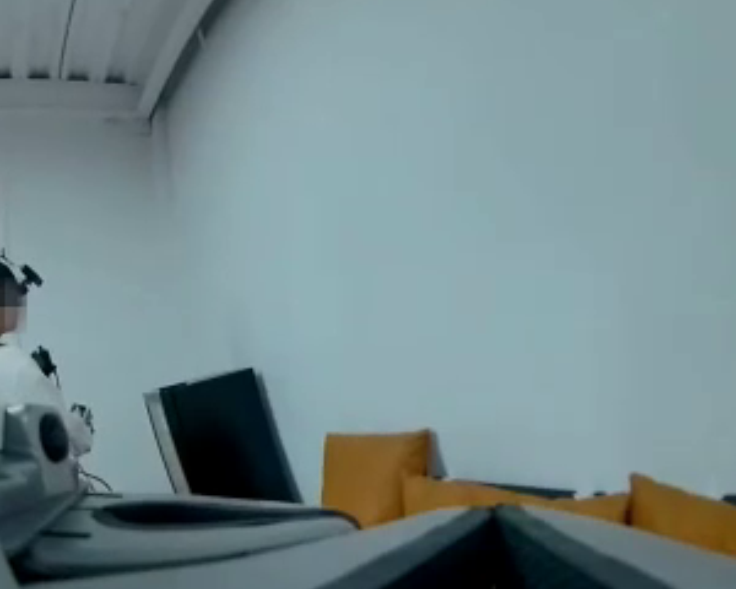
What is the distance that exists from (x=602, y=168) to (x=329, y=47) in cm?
89.2

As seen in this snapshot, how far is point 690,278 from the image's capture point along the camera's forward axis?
0.46m

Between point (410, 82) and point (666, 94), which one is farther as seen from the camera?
point (410, 82)

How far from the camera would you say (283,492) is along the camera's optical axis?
4.932 feet

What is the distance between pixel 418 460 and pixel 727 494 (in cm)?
72.4

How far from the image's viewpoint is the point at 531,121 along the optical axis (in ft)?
2.12

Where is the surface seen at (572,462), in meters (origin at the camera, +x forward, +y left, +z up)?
(0.645, -0.410, -0.359)

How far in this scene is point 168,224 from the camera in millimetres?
2135

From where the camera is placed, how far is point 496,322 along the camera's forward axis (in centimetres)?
75.2

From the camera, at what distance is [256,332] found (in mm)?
1522

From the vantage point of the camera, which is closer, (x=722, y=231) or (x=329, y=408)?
(x=722, y=231)

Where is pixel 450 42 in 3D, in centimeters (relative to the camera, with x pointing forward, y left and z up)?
(76.2, -15.0, 58.0)

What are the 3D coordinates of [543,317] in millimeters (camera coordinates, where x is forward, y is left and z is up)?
(671, -340, -44)

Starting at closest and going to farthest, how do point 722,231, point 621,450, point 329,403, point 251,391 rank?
1. point 722,231
2. point 621,450
3. point 329,403
4. point 251,391

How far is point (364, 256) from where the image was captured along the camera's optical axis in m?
1.02

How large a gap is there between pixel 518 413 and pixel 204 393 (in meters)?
1.23

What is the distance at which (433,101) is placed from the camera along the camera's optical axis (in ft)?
2.67

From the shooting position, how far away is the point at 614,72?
0.51m

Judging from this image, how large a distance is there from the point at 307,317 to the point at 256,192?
51.3 cm

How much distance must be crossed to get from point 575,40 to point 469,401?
80.7cm

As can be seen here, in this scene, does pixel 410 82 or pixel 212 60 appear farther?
pixel 212 60

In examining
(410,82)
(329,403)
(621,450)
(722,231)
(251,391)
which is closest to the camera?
(722,231)

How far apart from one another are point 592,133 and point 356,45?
0.72m
